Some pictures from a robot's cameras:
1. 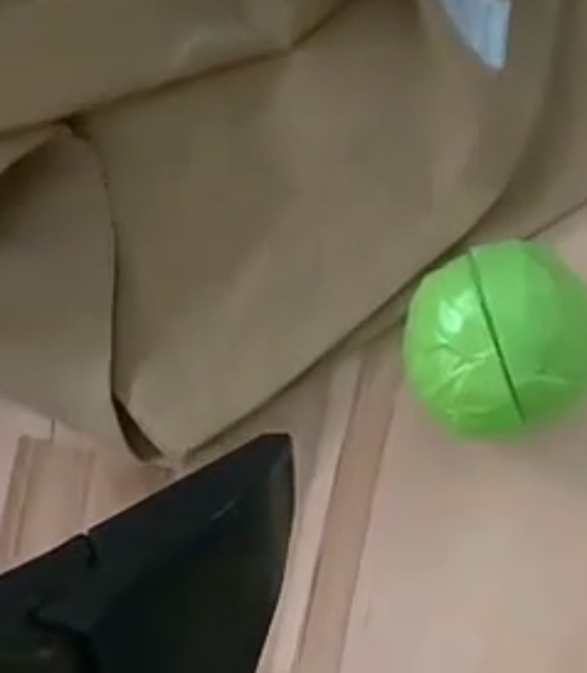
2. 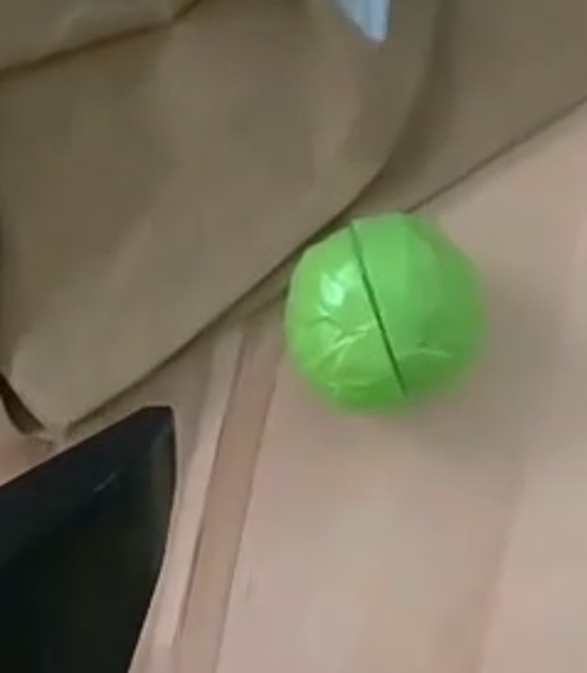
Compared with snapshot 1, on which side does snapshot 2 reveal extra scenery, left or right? Right.
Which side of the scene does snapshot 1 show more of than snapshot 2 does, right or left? Left.
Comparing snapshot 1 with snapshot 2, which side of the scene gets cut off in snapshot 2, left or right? Left.
